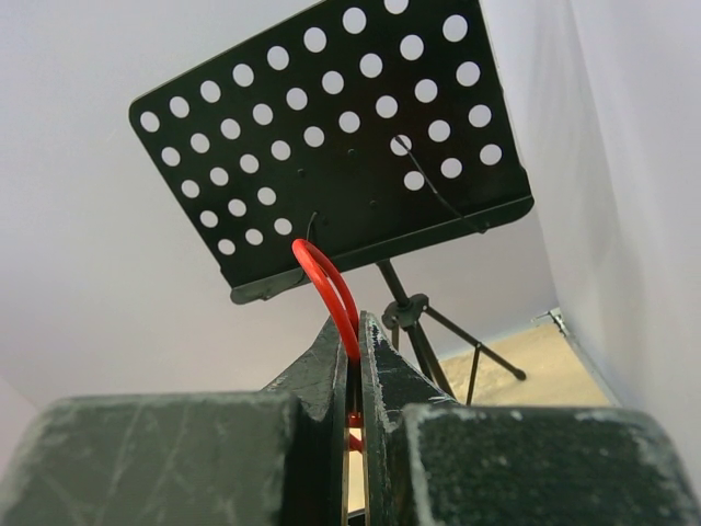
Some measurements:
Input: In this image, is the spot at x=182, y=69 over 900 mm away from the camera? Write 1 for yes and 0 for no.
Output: 0
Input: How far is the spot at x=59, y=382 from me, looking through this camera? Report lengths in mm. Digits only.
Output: 976
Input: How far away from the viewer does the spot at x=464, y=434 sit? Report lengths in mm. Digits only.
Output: 32
